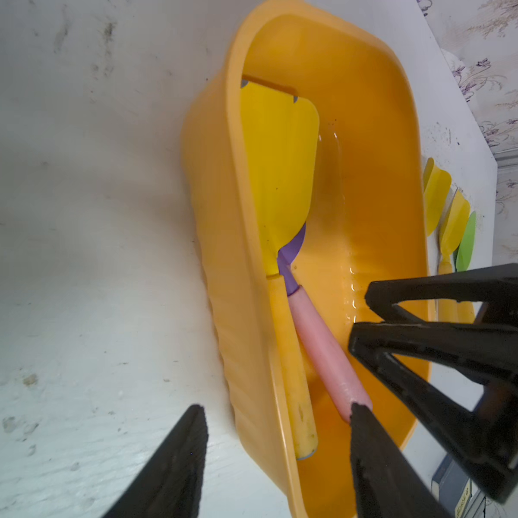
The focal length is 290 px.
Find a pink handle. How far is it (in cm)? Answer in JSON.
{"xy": [329, 358], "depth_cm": 19.3}
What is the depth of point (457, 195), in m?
0.420
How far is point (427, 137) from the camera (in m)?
0.394
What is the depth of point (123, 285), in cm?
13.7
